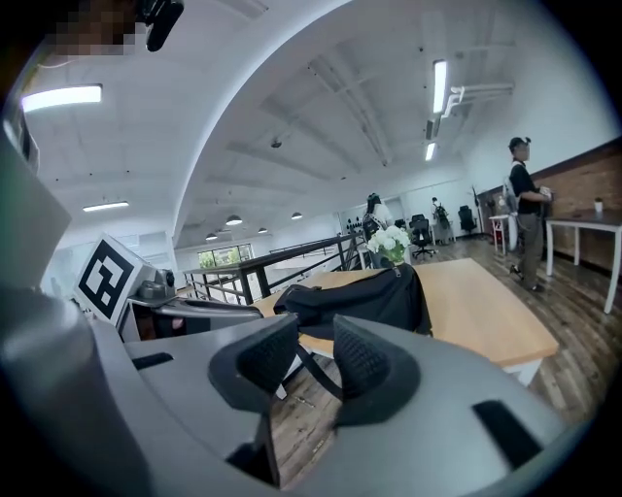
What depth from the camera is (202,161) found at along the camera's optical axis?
1.216 meters

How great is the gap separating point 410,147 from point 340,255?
4.663m

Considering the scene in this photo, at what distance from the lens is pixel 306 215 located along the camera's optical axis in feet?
21.289

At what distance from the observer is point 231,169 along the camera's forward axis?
3560 mm

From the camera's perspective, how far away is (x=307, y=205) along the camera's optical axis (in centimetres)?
649.3

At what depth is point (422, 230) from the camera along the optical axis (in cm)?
327.0

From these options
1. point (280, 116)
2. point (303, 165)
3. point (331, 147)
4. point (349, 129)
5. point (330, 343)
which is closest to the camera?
point (330, 343)

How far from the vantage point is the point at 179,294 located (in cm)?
155.1

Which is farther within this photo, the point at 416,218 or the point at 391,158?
the point at 391,158

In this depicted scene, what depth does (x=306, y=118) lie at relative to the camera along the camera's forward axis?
2.533m

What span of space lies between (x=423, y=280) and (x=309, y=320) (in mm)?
588

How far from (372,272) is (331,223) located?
18.221 ft

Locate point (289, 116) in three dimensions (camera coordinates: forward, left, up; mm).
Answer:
(2397, 480, 2579)

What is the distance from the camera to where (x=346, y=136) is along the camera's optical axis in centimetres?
330.2

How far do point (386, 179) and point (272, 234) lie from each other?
5274 mm

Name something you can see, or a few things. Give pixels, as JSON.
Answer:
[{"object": "person", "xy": [525, 208]}]

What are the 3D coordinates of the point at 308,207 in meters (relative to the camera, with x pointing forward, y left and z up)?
(6.485, 0.192, 1.668)

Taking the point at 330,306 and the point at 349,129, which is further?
the point at 349,129
